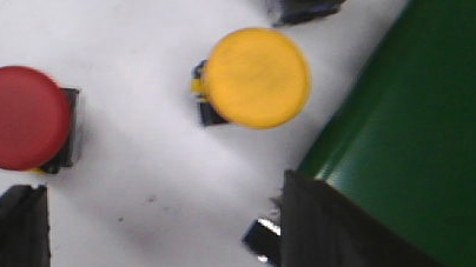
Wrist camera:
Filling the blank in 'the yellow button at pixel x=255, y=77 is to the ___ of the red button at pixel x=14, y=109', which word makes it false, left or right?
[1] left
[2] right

[1] left

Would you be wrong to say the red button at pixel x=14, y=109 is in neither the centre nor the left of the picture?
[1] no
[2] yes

[2] yes

